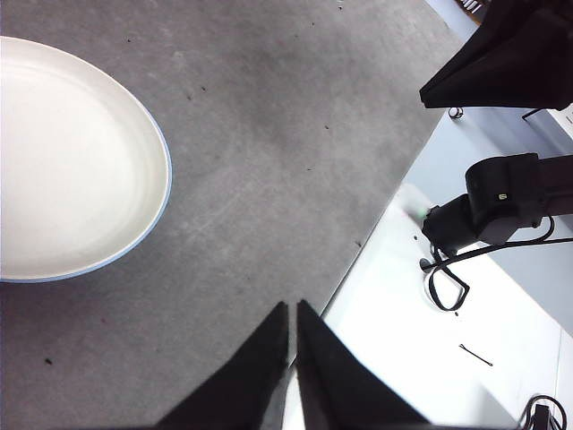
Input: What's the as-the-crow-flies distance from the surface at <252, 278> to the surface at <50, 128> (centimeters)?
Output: 21.2 cm.
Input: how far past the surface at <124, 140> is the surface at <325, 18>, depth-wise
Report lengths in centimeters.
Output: 27.2 cm.
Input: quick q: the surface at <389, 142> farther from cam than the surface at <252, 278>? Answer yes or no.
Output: Yes.
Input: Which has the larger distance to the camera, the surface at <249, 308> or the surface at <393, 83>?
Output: The surface at <393, 83>.
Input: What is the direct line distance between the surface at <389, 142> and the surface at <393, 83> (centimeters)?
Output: 12.8 cm.
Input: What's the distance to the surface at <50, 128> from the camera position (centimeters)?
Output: 33.3 cm.
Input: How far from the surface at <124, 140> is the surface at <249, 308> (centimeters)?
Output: 18.4 cm.
